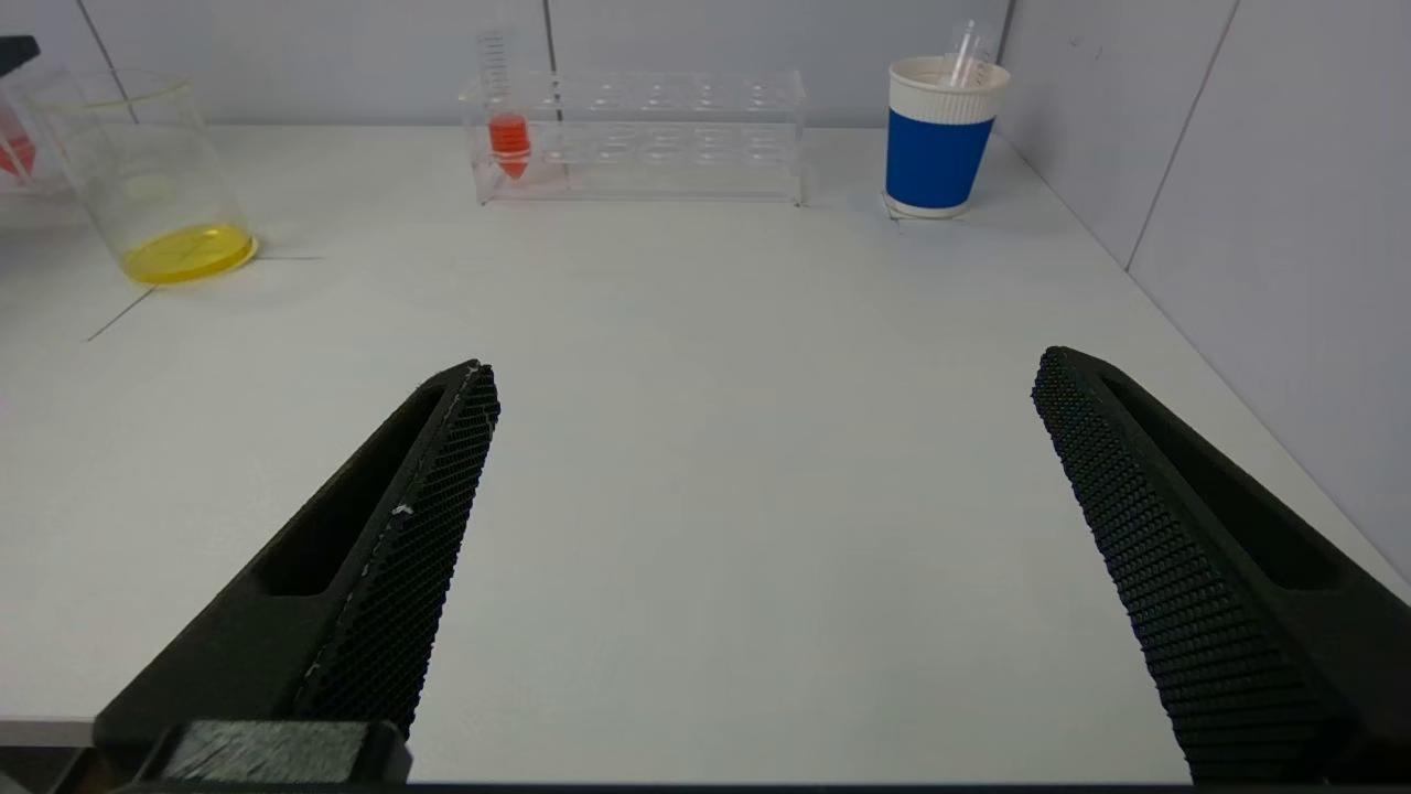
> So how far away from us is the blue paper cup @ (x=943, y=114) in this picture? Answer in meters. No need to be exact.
0.45
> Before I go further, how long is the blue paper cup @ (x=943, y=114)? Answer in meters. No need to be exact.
0.11
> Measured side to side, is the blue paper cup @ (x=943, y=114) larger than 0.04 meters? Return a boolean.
true
